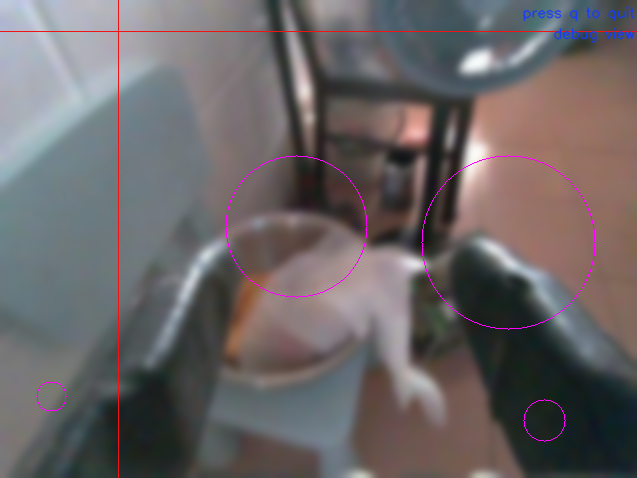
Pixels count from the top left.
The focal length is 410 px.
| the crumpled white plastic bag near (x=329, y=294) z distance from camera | 48 cm. |
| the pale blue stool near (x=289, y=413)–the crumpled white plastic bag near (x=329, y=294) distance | 18 cm. |
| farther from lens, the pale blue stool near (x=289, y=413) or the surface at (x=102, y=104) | The pale blue stool near (x=289, y=413). |
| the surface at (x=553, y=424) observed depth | 6 cm. |
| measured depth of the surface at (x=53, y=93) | 39 cm. |
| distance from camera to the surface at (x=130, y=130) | 45 cm. |
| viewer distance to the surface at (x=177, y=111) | 52 cm. |
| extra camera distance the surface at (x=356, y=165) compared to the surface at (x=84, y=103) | 68 cm. |
